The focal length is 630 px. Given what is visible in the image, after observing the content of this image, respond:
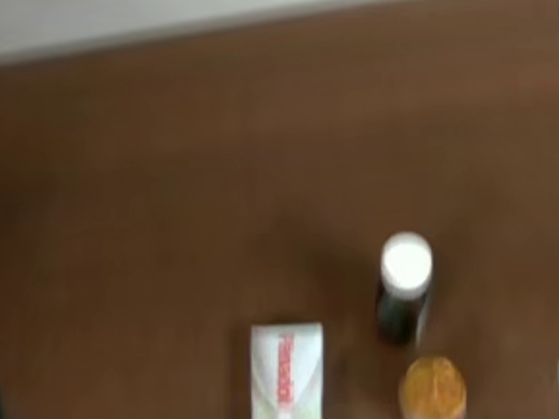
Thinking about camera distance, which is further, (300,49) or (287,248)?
(300,49)

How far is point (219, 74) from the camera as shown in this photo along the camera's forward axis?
2.027 feet

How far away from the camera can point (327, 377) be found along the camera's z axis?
18.21 inches

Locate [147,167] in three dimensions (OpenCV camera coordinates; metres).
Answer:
(-0.119, -0.039, 0.579)

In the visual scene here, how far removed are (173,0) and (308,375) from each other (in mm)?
395

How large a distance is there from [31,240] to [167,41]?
241mm

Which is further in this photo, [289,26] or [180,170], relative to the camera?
[289,26]

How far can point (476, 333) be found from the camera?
0.452m

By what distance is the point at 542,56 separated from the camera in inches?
22.24

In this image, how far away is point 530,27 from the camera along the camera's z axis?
0.583 meters

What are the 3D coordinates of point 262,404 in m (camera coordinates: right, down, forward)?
(-0.011, 0.131, 0.431)

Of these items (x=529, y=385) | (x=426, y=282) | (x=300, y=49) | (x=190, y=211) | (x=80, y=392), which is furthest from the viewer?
(x=300, y=49)

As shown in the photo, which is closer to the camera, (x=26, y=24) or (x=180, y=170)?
(x=180, y=170)

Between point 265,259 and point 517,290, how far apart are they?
19.6 centimetres

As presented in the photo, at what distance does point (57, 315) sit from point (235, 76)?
0.271 m

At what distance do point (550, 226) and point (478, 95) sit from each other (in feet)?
0.467

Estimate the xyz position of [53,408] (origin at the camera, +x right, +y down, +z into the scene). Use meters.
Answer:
(-0.169, 0.149, 0.487)

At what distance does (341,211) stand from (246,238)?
8.2 centimetres

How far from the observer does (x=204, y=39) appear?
25.34 inches

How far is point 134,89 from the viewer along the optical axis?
0.626m

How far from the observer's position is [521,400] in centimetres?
42.5

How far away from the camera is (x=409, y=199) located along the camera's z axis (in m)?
0.519

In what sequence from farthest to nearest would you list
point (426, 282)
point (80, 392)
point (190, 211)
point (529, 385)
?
point (190, 211) > point (80, 392) > point (529, 385) > point (426, 282)
